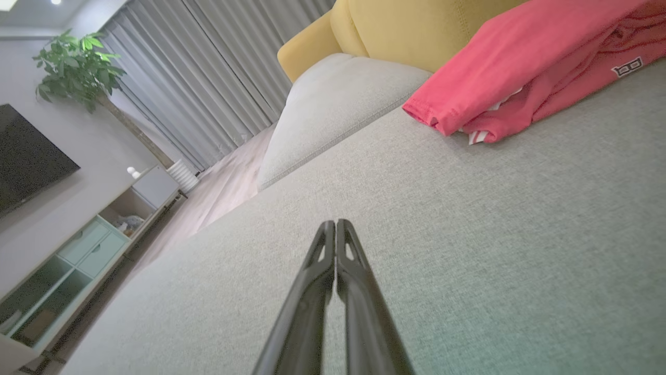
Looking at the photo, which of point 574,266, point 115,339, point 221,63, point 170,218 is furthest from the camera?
point 221,63

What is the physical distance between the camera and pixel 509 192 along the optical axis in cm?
18.0

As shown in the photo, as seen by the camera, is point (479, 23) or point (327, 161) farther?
point (479, 23)

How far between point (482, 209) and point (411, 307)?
86mm

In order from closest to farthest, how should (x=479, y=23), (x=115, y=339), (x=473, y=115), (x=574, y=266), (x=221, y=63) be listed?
(x=574, y=266) → (x=473, y=115) → (x=115, y=339) → (x=479, y=23) → (x=221, y=63)

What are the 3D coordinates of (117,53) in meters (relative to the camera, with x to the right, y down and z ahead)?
(-2.737, -1.960, 3.122)

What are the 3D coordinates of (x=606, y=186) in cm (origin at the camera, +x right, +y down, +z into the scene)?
(16.6, -1.3, 14.8)

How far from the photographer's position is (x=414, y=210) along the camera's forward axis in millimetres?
214

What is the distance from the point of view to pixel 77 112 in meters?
2.589

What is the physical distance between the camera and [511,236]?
0.523 feet

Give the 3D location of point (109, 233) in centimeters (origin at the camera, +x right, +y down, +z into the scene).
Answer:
(-180.5, 20.4, 201.2)

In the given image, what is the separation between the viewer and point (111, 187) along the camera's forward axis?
2543 millimetres

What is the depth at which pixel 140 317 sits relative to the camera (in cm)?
35.7

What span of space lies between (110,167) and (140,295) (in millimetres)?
3060

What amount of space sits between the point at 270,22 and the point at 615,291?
3.890 metres

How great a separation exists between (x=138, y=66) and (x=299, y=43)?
2.324 metres

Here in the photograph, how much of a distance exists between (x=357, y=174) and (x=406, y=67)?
551mm

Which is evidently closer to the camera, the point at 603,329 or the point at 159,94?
the point at 603,329

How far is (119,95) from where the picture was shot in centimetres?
327.2

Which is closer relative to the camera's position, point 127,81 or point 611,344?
point 611,344

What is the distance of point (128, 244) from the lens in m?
2.108

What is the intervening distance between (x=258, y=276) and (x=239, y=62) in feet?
12.436

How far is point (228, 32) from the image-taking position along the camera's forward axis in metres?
3.116
